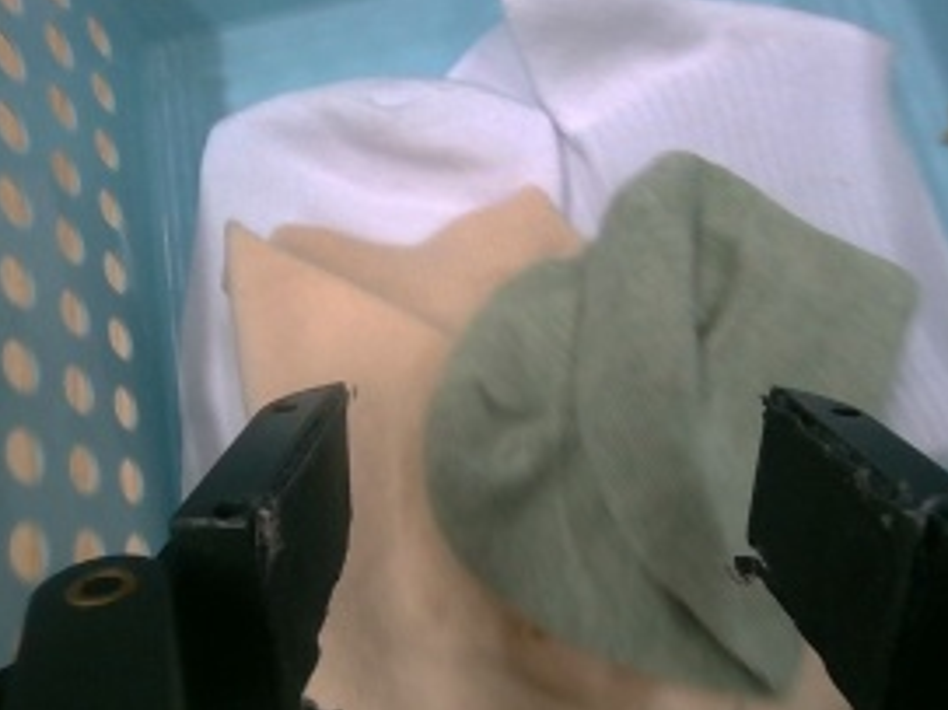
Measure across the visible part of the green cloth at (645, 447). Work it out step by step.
Physical size ≈ 9.0 cm
Edges: (577, 640), (740, 179)
Size in pixels = √((740 − 577)² + (640 − 179)²) = 489 px
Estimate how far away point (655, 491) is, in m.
0.123
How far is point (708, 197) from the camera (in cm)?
14.1
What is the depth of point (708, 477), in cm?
12.4
